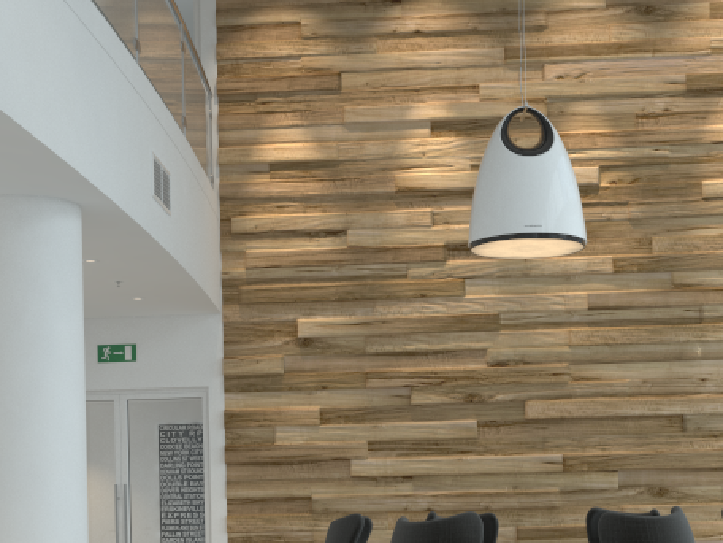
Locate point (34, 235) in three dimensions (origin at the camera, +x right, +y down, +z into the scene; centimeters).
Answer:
(-194, -19, 866)

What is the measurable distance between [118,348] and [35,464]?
5.46 metres

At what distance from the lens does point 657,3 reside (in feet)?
44.7

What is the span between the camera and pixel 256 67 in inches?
555

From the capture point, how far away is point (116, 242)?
10175 millimetres

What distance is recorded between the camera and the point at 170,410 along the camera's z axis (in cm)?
1381

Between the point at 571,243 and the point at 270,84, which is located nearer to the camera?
the point at 571,243

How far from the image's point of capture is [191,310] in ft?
44.4

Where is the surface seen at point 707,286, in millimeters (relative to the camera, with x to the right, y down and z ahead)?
(3247, 128, 13127)

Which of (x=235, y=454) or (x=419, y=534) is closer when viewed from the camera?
(x=419, y=534)

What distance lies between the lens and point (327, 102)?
13.9 metres

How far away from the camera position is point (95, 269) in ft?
36.9

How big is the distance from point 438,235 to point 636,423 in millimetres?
2586

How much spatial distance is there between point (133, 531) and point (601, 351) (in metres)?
4.84

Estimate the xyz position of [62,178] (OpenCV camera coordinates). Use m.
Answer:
(-1.68, -0.51, 8.29)

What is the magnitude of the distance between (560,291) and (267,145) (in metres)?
3.15

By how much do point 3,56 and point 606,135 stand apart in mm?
7580

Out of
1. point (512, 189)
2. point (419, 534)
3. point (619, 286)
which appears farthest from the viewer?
point (619, 286)

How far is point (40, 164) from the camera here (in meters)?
7.97

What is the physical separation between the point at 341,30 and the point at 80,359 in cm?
613

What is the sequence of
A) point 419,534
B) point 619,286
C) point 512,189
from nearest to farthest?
point 419,534
point 512,189
point 619,286

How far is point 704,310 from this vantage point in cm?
1308
